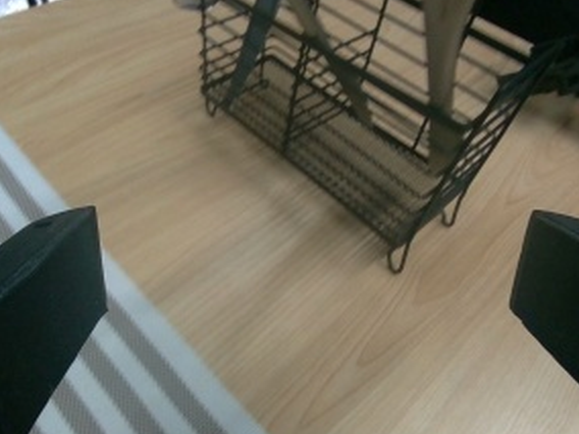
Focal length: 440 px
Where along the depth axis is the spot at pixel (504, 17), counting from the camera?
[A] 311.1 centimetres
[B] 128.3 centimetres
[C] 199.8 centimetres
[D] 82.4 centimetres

[B]

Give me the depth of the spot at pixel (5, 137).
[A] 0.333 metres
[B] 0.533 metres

[A]

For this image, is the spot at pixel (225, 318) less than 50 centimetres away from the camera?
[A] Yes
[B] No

[A]

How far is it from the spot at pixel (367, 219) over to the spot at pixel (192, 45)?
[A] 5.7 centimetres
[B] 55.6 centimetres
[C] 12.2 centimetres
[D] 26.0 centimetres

[D]

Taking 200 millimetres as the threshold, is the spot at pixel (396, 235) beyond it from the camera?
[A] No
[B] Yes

[B]

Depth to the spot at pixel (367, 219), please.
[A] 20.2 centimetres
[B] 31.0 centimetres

[B]

